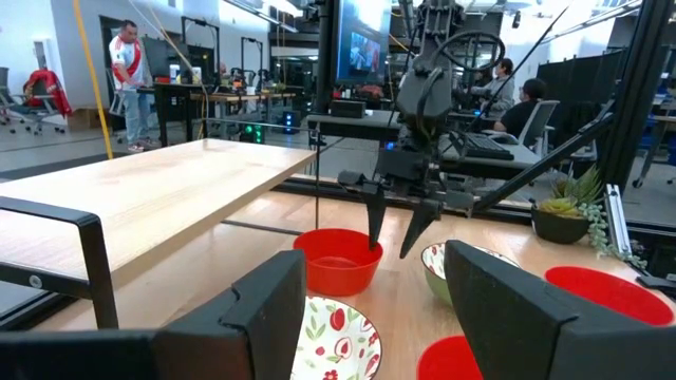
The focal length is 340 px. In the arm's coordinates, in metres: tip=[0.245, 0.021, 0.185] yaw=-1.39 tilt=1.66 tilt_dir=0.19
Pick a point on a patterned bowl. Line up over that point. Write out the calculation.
Patterned bowl: at (339, 349)
Going straight down, the gripper lands: below the picture
Offset right in the picture ~ 0.002 m
Offset up in the picture ~ 0.160 m
Picture right, in the arm's axes = (cos(yaw), sin(yaw)) = (cos(-1.39), sin(-1.39)) = (0.180, -0.984)
Picture up, in the arm's axes = (-sin(yaw), cos(yaw)) = (0.984, 0.180)
Move = offset right * picture right + offset up * picture up = 0.002 * (0.180, -0.984) + 0.160 * (0.984, 0.180) = (0.158, 0.027) m
New position = tip + move = (0.245, 0.021) + (0.158, 0.027) = (0.403, 0.048) m
Length of the move = sqrt(0.158**2 + 0.027**2) = 0.160 m
Lined up already (within 0.02 m)? 0.160 >= 0.02, so no
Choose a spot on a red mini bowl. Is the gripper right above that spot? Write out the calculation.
Red mini bowl: at (345, 273)
Going straight down, the gripper lands: below the picture
Offset right in the picture ~ 0.005 m
Offset up in the picture ~ 0.263 m
Picture right, in the arm's axes = (cos(yaw), sin(yaw)) = (cos(-1.39), sin(-1.39)) = (0.180, -0.984)
Picture up, in the arm's axes = (-sin(yaw), cos(yaw)) = (0.984, 0.180)
Move = offset right * picture right + offset up * picture up = 0.005 * (0.180, -0.984) + 0.263 * (0.984, 0.180) = (0.260, 0.042) m
New position = tip + move = (0.245, 0.021) + (0.260, 0.042) = (0.505, 0.063) m
Length of the move = sqrt(0.260**2 + 0.042**2) = 0.263 m
Lined up (within 0.02 m)? 0.263 >= 0.02, so no
